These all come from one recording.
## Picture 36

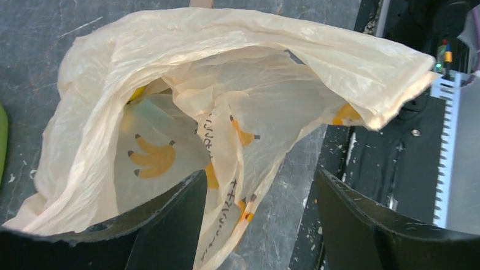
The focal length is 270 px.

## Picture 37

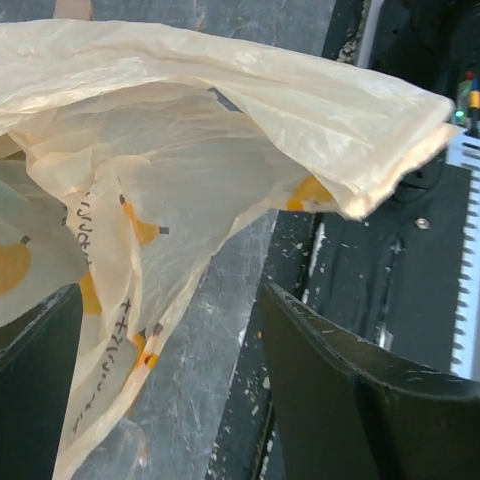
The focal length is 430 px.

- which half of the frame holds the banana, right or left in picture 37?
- Left.
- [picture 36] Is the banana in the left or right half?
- Left.
